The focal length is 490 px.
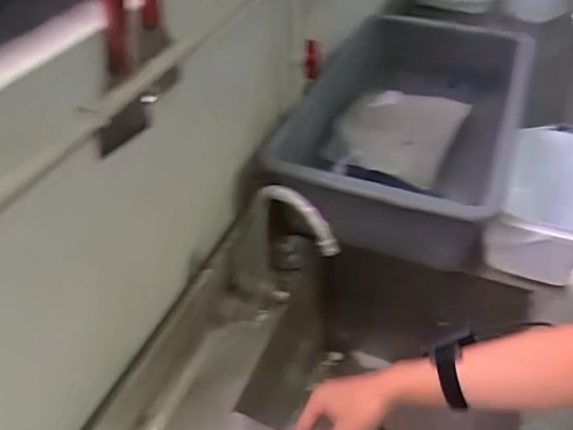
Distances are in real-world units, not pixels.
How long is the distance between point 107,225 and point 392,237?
1.617ft

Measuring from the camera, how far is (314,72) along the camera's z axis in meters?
1.232

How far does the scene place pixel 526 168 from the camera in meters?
1.060

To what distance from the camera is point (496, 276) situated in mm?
919

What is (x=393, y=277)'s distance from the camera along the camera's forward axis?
46.00 inches

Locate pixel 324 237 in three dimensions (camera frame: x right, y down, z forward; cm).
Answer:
(5.0, 2.9, 62.6)

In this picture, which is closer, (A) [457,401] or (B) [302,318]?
(A) [457,401]

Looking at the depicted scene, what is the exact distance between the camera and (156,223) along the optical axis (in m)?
0.796

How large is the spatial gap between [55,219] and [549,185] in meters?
1.026

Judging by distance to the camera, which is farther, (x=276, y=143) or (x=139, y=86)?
(x=276, y=143)

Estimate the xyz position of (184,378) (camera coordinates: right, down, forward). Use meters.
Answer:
(-0.165, 0.264, 0.790)

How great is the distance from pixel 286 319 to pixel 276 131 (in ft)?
1.724

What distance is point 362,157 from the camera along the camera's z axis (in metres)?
1.109

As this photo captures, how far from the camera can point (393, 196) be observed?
0.798 meters

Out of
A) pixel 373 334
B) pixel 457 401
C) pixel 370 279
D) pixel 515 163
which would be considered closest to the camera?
pixel 457 401

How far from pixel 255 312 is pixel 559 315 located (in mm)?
637

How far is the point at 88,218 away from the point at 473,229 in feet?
2.045

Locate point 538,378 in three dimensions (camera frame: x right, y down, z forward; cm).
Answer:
(24.1, 15.6, 45.5)

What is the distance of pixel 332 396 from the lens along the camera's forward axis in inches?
23.30

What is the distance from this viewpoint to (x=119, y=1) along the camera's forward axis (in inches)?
20.31

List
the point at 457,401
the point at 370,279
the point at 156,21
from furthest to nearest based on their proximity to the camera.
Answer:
the point at 370,279 > the point at 156,21 > the point at 457,401

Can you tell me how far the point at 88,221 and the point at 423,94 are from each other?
1.009 meters

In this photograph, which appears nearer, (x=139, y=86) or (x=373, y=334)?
(x=139, y=86)
